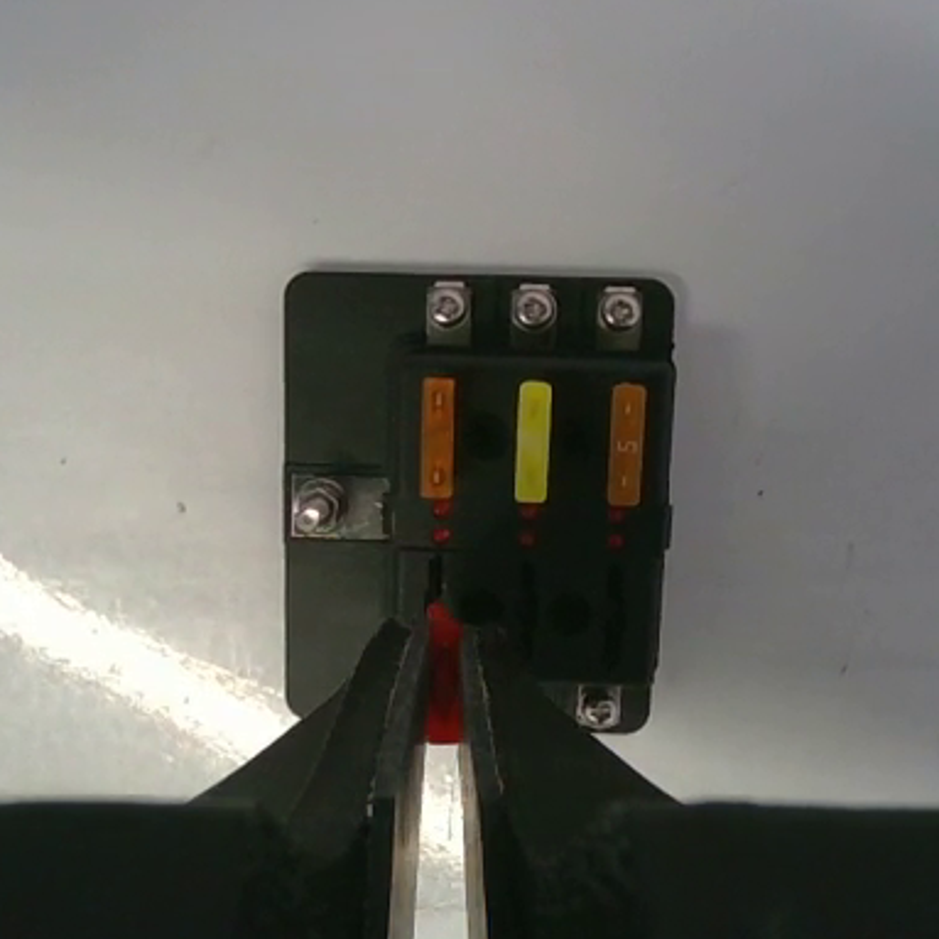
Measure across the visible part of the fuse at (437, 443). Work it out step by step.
Physical size ≈ 1.9 cm
Endpoints: (436, 499), (439, 379)
Apparent size = √((439 − 436)² + (499 − 379)²) = 120 px
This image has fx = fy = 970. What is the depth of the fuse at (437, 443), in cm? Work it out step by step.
Distance from the camera = focal length × physical size ÷ apparent size = 970 × 1.9 ÷ 120 = 15.4 cm
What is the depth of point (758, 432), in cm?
17.8
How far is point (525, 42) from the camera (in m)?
0.169
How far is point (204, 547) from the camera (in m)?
0.189
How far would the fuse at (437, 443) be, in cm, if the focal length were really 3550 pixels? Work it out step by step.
Distance from the camera = focal length × physical size ÷ apparent size = 3550 × 1.9 ÷ 120 = 56.2 cm
